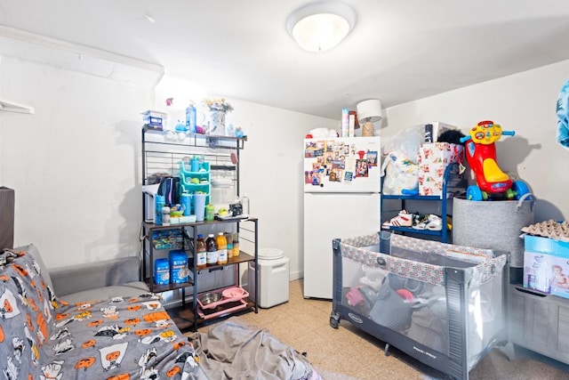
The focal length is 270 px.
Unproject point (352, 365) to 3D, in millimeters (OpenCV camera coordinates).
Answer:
(458, 1181, 1812)

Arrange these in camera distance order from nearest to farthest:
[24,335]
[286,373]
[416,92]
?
[24,335] < [286,373] < [416,92]

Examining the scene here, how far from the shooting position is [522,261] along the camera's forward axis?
1.95 meters

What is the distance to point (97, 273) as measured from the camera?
2.08 meters

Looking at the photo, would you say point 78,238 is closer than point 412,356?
No

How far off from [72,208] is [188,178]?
90 centimetres

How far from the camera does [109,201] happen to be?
2.26 m

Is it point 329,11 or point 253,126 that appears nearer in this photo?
point 329,11

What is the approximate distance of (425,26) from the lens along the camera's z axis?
62.2 inches

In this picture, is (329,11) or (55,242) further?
(55,242)

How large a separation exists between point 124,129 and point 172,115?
1.46ft

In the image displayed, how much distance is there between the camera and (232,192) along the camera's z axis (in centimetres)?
271

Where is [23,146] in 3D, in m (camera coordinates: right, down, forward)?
(-1.87, -0.31, 1.92)

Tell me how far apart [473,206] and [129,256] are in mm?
2854

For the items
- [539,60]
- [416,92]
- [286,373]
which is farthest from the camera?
[416,92]

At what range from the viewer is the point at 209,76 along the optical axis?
7.63ft

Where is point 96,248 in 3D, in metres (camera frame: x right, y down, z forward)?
(-1.55, 0.48, 2.21)

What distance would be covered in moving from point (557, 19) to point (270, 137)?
7.91 ft

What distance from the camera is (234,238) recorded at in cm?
263

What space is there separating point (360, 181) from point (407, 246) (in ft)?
2.44

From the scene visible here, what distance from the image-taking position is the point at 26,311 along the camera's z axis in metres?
1.23

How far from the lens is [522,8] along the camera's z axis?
142cm

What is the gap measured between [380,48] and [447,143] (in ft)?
3.43
